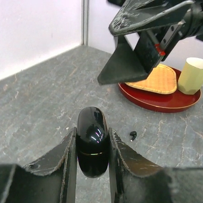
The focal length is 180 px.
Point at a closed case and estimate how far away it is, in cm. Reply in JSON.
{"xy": [92, 142], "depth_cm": 11.8}
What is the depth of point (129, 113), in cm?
55.3
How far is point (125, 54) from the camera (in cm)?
27.5
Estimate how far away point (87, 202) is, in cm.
34.8
